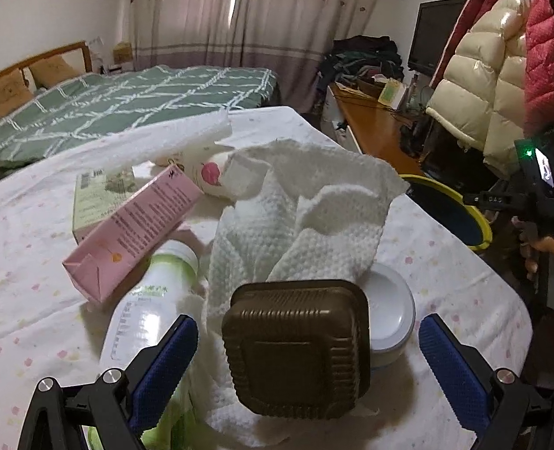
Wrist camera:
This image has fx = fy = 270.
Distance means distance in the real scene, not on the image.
[INFO] distance point (371, 301) to point (242, 251): 0.078 m
[INFO] farther from lens, point (444, 242) or point (433, 328): Point (444, 242)
[INFO] point (224, 338) camera depth: 0.115 m
[INFO] point (242, 251) camera depth: 0.155 m
[INFO] distance from point (433, 328) to point (311, 443): 0.105 m
[INFO] farther item, point (311, 443) vs point (395, 147): Point (395, 147)
[INFO] viewer distance to point (371, 301): 0.139 m
[INFO] 3D distance between point (395, 147) and point (224, 338): 1.102 m
